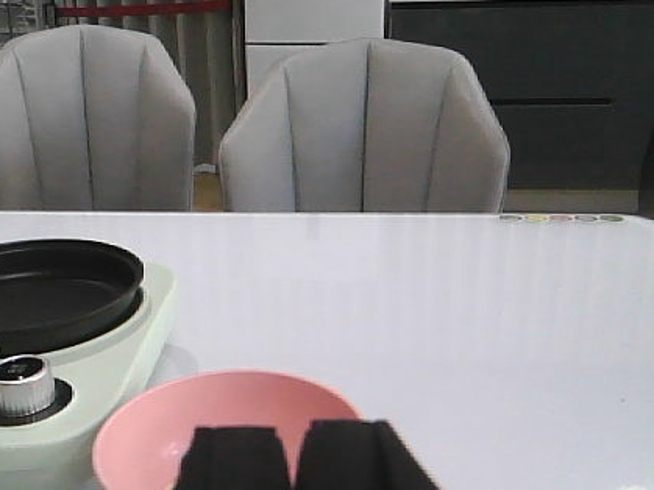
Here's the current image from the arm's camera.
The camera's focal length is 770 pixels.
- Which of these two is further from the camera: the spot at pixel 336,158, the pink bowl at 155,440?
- The spot at pixel 336,158.
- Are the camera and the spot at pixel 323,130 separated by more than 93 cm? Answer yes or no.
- Yes.
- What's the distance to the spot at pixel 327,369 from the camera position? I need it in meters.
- About 0.551 m.
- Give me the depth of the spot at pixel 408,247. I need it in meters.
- About 0.799 m.
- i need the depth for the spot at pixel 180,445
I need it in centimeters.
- About 39.8 cm.
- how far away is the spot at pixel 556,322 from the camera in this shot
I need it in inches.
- About 25.0 in.
